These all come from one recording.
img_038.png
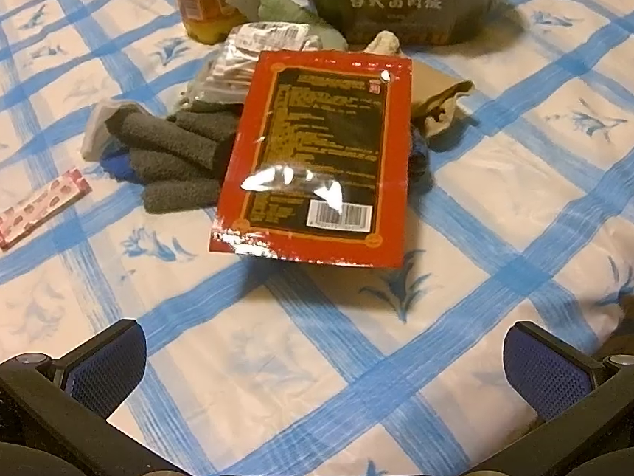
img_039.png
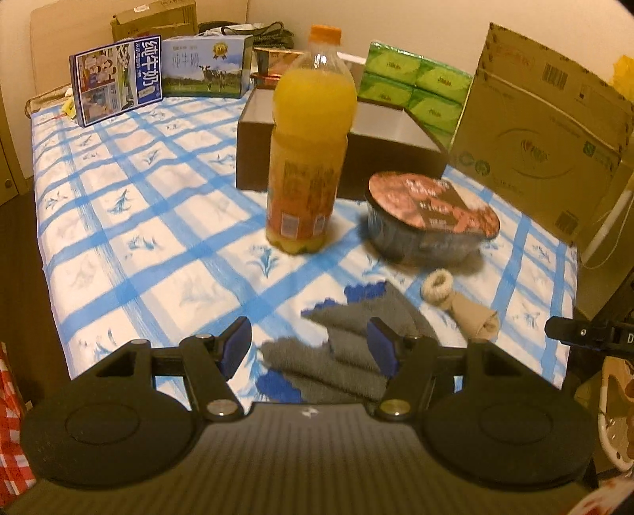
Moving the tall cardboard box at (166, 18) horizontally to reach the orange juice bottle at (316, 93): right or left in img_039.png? right
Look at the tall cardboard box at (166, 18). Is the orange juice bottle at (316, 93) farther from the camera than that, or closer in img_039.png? closer
